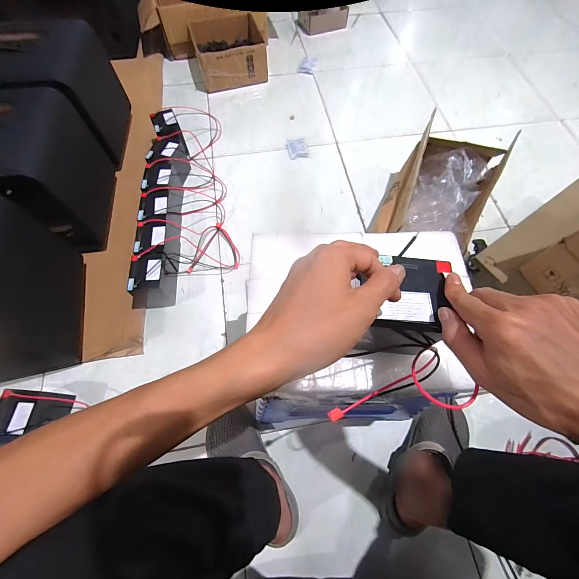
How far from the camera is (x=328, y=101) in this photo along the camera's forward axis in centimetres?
99.1

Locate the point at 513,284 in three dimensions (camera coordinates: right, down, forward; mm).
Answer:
(488, -11, 632)

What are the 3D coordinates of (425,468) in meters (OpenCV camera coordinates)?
(0.230, 0.303, 0.492)

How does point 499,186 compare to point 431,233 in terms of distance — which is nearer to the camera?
point 431,233

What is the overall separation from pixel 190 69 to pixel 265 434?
124.8 centimetres

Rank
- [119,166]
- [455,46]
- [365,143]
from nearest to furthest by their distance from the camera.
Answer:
[119,166]
[365,143]
[455,46]

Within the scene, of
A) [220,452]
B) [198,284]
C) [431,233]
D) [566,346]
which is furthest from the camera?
[198,284]

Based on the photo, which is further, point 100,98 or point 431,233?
point 100,98

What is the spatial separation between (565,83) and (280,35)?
1.097 m

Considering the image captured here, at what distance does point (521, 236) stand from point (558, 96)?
808 mm

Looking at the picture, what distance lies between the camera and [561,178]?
871 mm

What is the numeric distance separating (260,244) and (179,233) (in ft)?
1.478

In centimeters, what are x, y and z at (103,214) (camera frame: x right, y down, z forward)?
(-49.3, -19.8, 76.8)

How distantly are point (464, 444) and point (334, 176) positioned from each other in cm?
72.5

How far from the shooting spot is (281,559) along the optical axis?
1.663 feet

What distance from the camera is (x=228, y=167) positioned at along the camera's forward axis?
871 mm

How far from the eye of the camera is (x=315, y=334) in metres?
0.165

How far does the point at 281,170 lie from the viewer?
2.872 feet

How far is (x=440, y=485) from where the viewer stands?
18.77 inches

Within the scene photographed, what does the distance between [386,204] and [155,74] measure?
0.999 m

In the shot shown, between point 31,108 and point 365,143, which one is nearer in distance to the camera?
point 31,108

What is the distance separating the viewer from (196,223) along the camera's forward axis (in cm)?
79.7

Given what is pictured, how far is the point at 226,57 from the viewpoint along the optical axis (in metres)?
0.945
